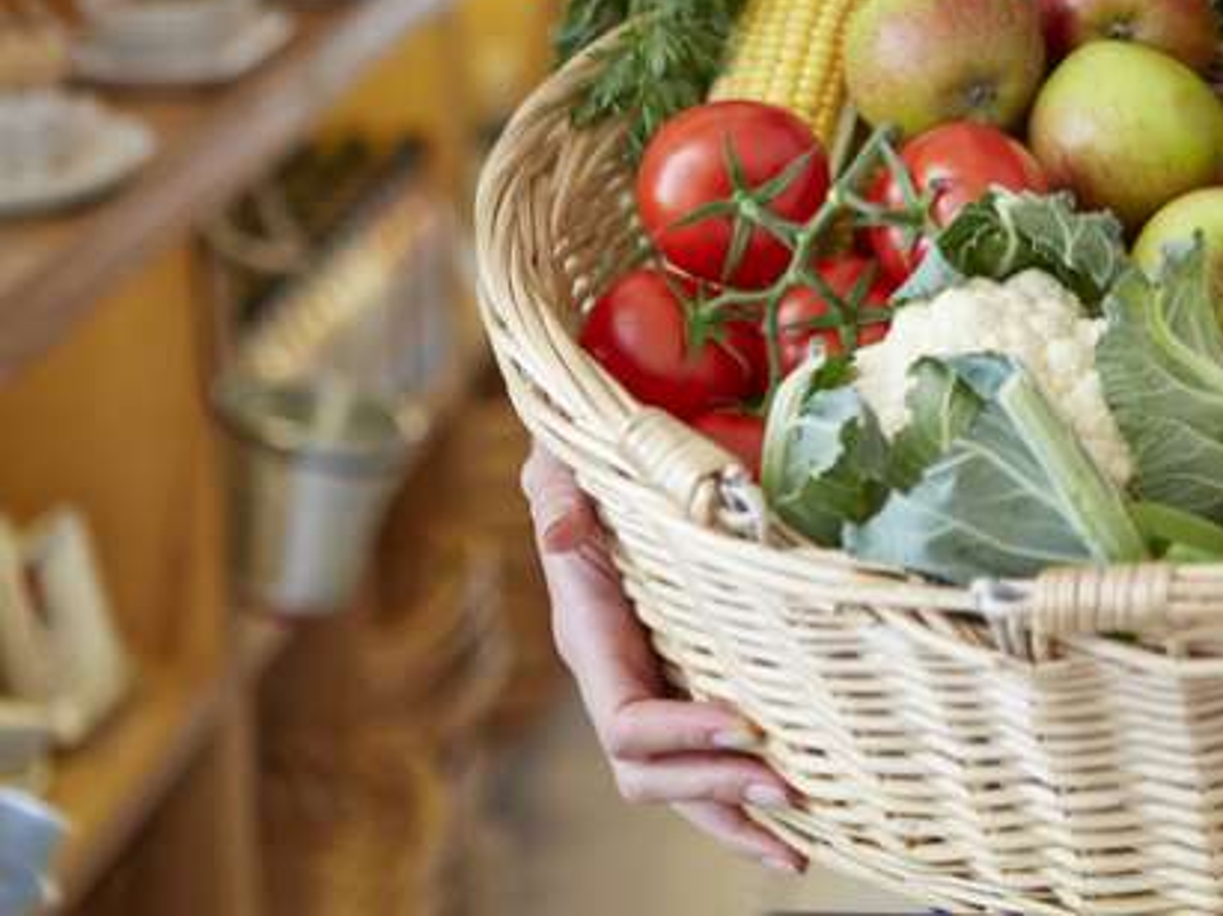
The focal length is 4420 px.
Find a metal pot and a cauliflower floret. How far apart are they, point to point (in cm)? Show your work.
Metal pot: pixel (313, 486), depth ≈ 296.0 cm
Cauliflower floret: pixel (1010, 334), depth ≈ 156.1 cm
Offset across the image ≈ 50.6 cm
Depth offset = 296.0 − 156.1 = 139.9 cm
Total distance = √(offset across the image² + depth offset²) = √(50.6² + 139.9²) = 148.8 cm
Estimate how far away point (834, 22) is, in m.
1.823
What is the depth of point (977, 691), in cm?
145.9
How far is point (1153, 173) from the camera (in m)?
1.710
